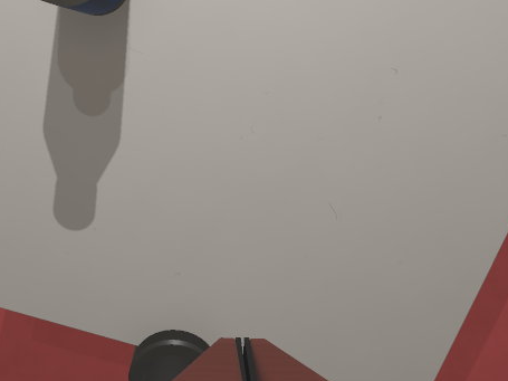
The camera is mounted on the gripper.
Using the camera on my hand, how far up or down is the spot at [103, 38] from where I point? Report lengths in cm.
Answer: 9.3 up
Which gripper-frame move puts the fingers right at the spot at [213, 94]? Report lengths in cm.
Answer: 0.0 left, then 4.5 up, then 32.6 forward
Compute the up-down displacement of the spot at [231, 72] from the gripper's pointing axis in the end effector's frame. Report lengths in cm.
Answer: 6.4 up
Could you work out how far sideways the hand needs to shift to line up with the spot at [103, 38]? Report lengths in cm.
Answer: 9.6 left
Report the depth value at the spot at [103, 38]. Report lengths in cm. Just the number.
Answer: 41.3
